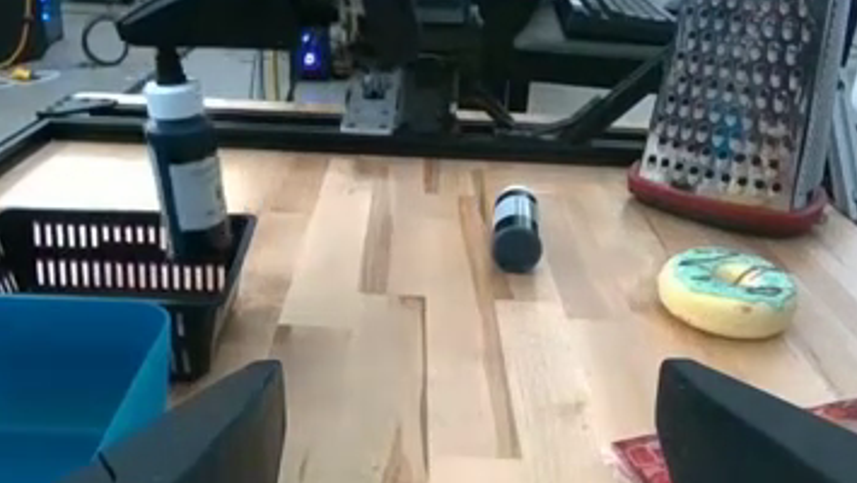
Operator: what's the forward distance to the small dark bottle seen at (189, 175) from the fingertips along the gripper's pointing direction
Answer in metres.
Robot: 0.286 m
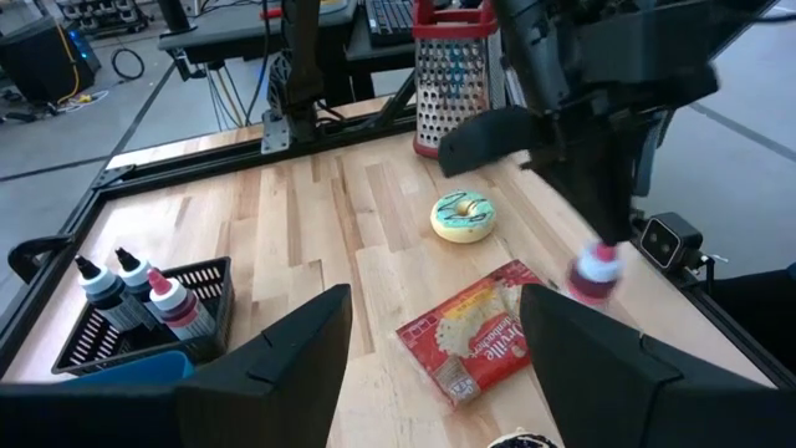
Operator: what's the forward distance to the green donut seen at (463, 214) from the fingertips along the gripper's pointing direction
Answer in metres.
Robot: 0.390 m
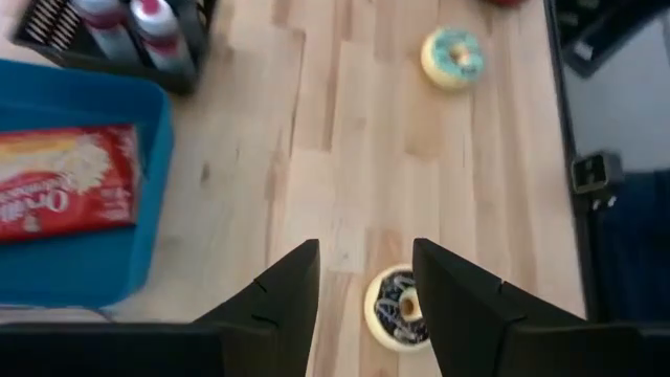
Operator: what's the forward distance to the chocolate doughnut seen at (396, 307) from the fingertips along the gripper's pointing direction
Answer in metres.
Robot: 0.168 m
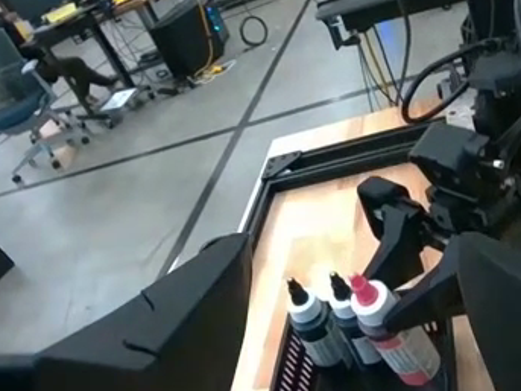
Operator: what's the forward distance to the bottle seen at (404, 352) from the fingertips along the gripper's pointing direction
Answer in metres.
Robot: 0.185 m
